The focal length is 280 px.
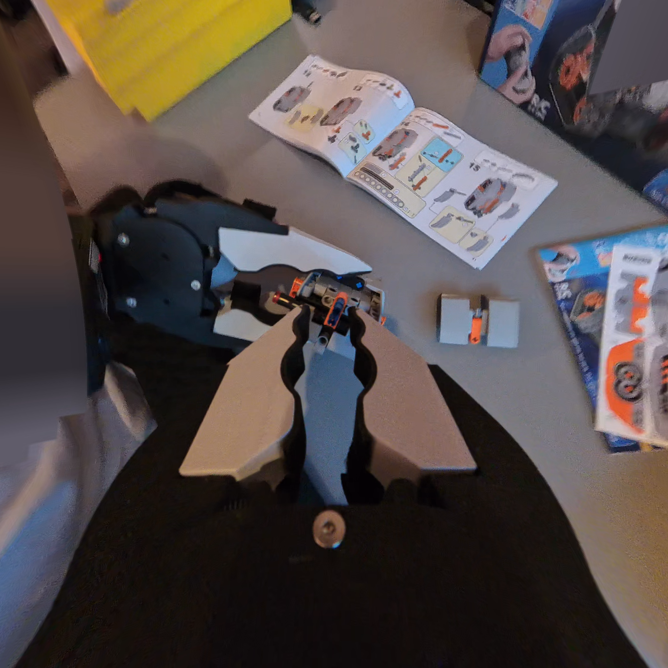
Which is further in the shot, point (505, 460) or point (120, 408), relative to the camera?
point (120, 408)

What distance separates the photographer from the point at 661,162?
0.240 meters

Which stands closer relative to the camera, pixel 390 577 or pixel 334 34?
pixel 390 577

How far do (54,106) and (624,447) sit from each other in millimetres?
861

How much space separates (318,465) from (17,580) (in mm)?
207

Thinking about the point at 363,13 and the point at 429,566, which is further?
the point at 363,13

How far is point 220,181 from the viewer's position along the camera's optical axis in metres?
0.362

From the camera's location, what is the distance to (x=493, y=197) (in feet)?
0.963

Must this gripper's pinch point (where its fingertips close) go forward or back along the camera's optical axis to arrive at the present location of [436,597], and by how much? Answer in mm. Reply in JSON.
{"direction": "back", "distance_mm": 111}

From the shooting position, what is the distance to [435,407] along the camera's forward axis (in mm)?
79

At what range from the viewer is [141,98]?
382 millimetres

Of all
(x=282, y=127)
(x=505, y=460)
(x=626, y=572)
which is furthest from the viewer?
(x=282, y=127)

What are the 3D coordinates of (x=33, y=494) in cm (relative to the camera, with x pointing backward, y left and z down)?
(-19.9, 21.3, 11.3)

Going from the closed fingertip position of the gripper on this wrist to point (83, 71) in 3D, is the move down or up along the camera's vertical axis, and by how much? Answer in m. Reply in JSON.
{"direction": "up", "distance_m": 0.428}

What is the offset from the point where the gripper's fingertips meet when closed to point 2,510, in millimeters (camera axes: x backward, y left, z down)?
(-29, 215, 128)

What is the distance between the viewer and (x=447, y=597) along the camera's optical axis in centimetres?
4.2

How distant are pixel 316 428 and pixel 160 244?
19.5 centimetres

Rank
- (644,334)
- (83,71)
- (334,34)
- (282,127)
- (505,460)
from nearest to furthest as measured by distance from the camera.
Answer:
(505,460) < (644,334) < (282,127) < (334,34) < (83,71)

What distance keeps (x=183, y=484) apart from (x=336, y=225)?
0.303 m

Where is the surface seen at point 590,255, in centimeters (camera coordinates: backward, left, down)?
(-25.8, -23.7, -7.2)

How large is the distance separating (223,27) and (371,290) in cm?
45.2

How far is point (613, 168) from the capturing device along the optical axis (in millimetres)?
273

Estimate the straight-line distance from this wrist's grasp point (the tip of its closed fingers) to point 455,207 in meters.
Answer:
0.229

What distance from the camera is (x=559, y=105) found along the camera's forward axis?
0.280m

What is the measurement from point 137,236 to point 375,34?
0.451m

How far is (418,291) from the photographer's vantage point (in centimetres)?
28.3

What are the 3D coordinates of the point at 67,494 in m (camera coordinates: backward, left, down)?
(-0.215, 0.204, 0.123)
